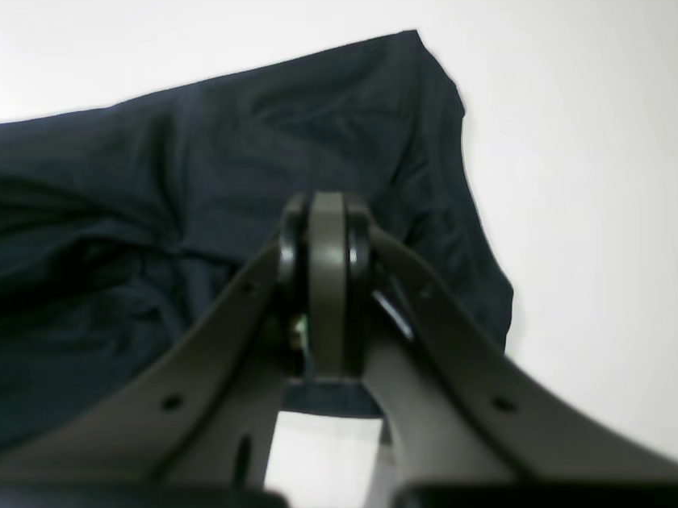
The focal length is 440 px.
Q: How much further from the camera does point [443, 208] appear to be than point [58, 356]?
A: 0.064 m farther.
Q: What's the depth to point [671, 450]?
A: Looks like 0.309 m.
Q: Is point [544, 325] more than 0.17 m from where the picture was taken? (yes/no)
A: yes
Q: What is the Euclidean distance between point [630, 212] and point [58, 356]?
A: I get 0.424 m.
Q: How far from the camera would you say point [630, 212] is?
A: About 0.359 m.
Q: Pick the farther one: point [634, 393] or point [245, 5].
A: Point [245, 5], it's more distant.
